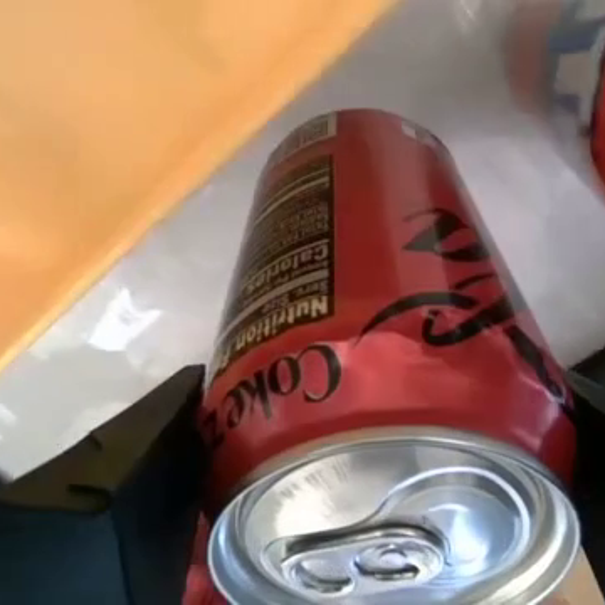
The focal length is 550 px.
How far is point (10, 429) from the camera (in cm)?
31.9
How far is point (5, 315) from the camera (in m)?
0.207
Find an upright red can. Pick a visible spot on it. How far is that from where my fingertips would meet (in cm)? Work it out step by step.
Where the fingertips would meet: at (400, 398), depth ≈ 10.9 cm
Upright red can: at (382, 439), depth ≈ 6.9 cm
Forward = object depth - fingertip depth = 6.9 - 10.9 = -4.0 cm
Right of the fingertips ≈ -0.6 cm
Down from the fingertips ≈ -0.2 cm
Total distance = sqrt(forward^2 + right^2 + down^2) = sqrt((-4.0)^2 + (-0.6)^2 + (-0.2)^2) = 4.0 cm
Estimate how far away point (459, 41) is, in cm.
19.5
